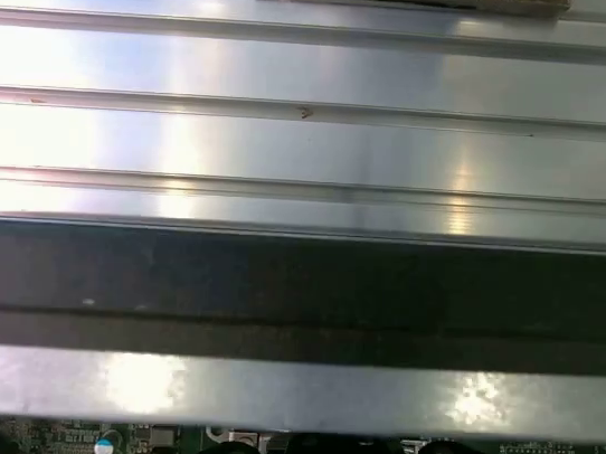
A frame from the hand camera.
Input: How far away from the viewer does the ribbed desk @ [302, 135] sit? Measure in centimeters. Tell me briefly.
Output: About 22.5 cm.
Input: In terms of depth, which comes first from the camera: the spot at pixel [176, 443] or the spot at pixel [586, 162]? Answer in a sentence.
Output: The spot at pixel [176, 443] is nearer.
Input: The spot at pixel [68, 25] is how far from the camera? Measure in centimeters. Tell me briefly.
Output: Maybe 22.2 cm.
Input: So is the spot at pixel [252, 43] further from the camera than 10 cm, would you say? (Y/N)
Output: Y
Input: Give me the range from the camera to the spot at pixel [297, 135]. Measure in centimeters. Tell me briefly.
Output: 22.5 cm or so.
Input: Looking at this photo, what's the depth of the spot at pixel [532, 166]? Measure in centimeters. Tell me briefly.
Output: Looks like 22.5 cm.
